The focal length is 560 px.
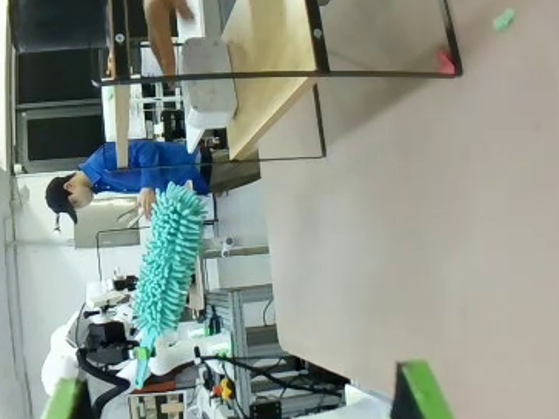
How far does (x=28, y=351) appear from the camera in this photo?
5303 mm

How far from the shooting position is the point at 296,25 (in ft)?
1.71

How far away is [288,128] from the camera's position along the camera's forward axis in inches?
42.64

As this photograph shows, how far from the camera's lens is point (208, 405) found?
271.0 centimetres

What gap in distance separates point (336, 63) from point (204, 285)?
1693 millimetres

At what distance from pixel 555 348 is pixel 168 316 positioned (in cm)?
66.2

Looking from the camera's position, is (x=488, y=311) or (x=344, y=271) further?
(x=344, y=271)

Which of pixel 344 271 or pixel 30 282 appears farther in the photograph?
pixel 30 282

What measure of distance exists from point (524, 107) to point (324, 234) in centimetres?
53.6

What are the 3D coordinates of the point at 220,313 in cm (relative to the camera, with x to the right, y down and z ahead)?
(-26.4, 47.7, 249.7)

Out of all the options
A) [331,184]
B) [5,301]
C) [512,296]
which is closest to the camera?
[512,296]

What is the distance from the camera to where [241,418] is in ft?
7.74

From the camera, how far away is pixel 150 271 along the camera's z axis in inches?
36.05

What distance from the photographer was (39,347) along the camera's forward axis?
535.4cm

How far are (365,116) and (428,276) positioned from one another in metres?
0.25

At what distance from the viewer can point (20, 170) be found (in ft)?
18.41

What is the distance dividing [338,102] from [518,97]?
16.31 inches

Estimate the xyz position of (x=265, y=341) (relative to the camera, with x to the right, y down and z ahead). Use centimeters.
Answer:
(-5.9, 61.7, 254.9)

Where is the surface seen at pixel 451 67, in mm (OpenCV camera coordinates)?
(181, -147, 546)

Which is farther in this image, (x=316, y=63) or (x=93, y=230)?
(x=93, y=230)

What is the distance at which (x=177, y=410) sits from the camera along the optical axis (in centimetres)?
315.5

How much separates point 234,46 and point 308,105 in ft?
0.78

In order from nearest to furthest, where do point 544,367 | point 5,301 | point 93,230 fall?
point 544,367
point 5,301
point 93,230
